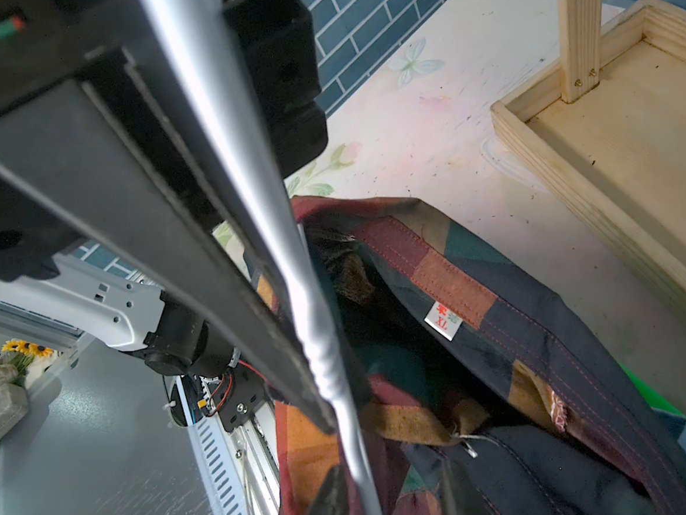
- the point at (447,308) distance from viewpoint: 8 inches
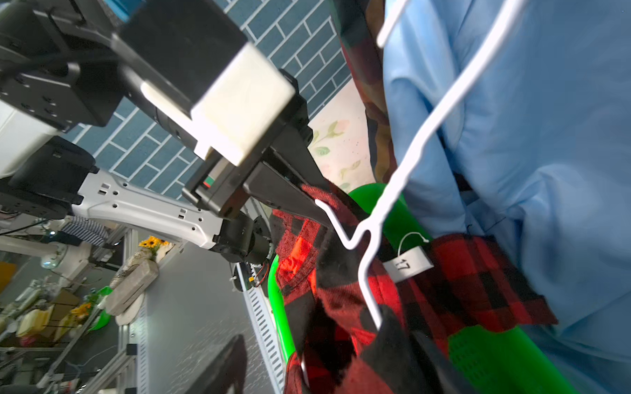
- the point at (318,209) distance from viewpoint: 6 inches
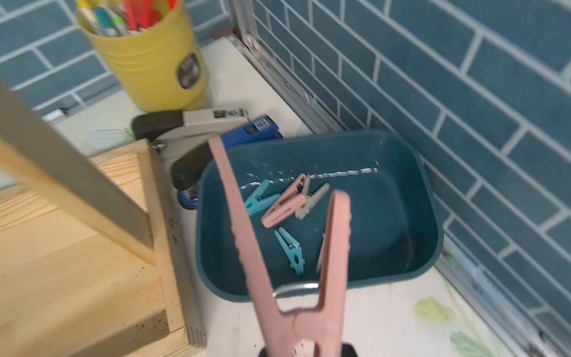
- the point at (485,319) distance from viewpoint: 14 inches
